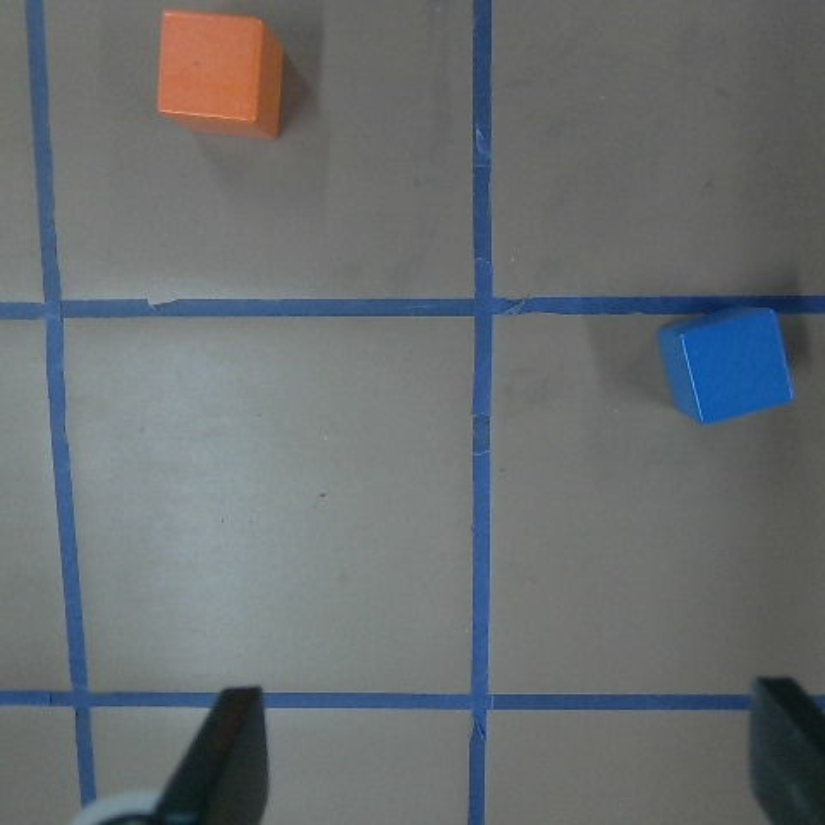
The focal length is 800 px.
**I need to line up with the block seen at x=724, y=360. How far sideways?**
Right 5.0 inches

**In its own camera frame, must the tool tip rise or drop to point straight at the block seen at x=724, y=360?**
Up

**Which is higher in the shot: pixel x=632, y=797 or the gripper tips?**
The gripper tips

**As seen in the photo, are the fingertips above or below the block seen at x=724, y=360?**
Below

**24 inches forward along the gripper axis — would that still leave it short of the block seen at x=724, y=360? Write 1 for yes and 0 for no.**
0

